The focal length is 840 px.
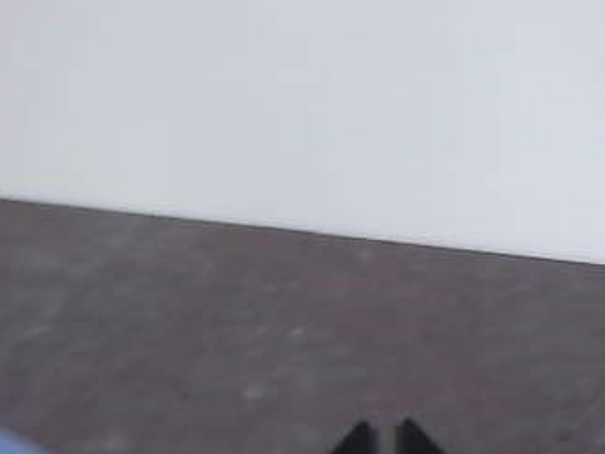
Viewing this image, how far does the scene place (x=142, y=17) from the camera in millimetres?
718

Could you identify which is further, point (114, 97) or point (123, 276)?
point (114, 97)

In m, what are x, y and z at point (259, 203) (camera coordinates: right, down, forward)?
(-0.038, -0.021, 0.765)

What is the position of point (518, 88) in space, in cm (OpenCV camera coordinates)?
(18.1, -11.7, 69.6)

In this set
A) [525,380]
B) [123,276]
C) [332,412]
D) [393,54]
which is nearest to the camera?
[332,412]

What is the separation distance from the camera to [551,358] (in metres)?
0.578

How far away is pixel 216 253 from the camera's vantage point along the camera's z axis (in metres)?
0.708

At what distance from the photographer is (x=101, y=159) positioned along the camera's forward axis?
0.769 m

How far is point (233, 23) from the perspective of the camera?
0.709 m

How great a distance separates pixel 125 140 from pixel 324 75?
0.186m

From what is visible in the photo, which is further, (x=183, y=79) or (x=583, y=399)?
(x=183, y=79)

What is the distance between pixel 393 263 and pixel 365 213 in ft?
0.211

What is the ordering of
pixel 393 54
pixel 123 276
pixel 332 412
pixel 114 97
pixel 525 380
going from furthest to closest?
pixel 114 97
pixel 393 54
pixel 123 276
pixel 525 380
pixel 332 412

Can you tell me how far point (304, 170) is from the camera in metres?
0.748

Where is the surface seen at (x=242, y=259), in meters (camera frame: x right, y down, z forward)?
(-0.049, 0.027, 0.700)

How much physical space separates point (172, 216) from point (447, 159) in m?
0.254

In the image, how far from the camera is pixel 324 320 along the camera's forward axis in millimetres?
608

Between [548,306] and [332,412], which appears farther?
[548,306]

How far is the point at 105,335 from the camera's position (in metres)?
0.568

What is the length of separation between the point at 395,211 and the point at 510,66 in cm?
16.2

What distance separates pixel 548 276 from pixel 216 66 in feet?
1.100

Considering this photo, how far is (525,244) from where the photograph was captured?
744 mm

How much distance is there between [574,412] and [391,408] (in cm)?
11.7
